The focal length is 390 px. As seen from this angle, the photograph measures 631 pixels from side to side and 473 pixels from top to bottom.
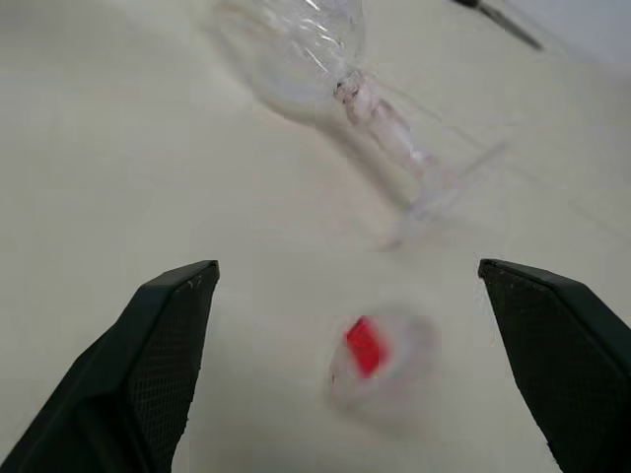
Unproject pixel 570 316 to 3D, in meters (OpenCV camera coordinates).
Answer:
(0.046, 0.014, 0.067)

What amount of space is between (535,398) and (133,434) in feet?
0.248

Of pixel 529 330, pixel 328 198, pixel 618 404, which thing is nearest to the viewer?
pixel 618 404

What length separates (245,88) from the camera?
0.701ft

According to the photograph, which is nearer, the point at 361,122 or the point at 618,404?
the point at 618,404

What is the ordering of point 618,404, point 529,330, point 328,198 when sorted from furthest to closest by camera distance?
point 328,198 > point 529,330 > point 618,404

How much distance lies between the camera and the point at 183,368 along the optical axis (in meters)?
0.076

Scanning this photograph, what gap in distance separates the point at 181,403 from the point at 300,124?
0.168 m

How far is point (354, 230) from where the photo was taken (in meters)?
0.187

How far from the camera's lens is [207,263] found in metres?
0.095

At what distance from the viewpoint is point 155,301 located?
0.231 feet

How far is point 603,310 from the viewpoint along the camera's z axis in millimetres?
68

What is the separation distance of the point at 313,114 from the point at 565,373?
0.181 meters

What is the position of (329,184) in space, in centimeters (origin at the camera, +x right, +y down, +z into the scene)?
(1.0, -2.7, 19.9)

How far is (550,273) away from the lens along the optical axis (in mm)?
83

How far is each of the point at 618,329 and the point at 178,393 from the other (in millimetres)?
78

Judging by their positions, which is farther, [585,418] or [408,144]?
[408,144]

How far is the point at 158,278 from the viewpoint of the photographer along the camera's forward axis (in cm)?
8.0

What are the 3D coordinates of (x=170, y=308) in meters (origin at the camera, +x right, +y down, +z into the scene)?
(-0.026, 0.013, 0.071)

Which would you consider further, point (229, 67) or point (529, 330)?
point (229, 67)

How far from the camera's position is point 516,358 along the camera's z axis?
0.086 metres

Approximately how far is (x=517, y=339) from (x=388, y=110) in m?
0.152
